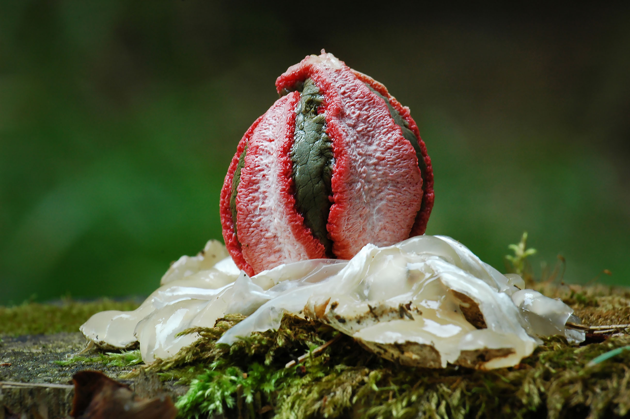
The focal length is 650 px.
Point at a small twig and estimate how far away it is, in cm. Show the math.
Pixel: (314, 351)
Edge pixels: (285, 367), (342, 335)
Apparent span = √((342 − 285)² + (367 − 335)²) = 65 px
Physical span ≈ 1.0 cm
Depth = focal length × physical span / apparent span = 650 × 1.0 / 65 = 10.0 cm
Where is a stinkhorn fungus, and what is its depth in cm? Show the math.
Pixel: (324, 171)
Edge pixels: (230, 251), (405, 107)
Apparent span = √((405 − 230)² + (251 − 107)²) = 227 px
Physical span ≈ 4.4 cm
Depth = focal length × physical span / apparent span = 650 × 4.4 / 227 = 12.6 cm
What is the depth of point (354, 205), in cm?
12.3
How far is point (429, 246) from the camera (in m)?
0.116
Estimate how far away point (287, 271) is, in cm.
12.1
